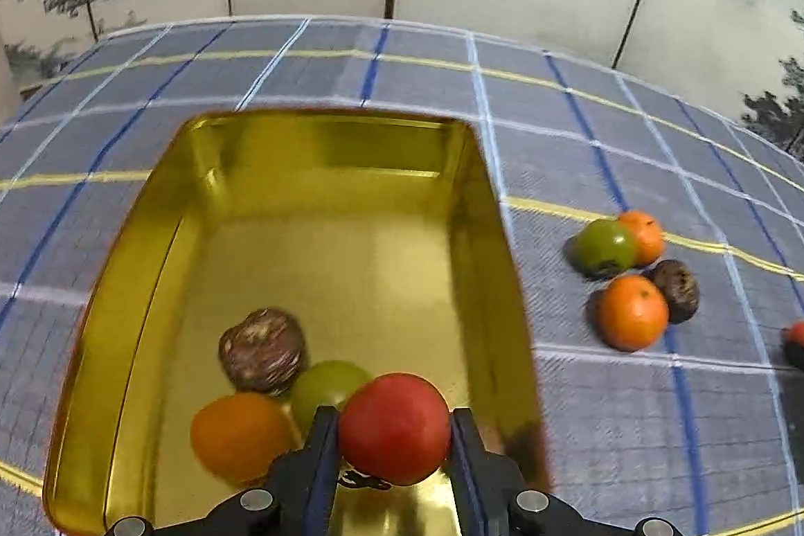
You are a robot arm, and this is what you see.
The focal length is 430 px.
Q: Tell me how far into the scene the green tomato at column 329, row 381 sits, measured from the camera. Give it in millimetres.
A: 152 mm
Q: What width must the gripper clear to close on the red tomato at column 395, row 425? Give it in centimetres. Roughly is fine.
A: 3 cm
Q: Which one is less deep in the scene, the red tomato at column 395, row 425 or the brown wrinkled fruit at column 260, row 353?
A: the red tomato
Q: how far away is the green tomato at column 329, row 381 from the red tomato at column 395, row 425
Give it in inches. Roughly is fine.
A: 2 in
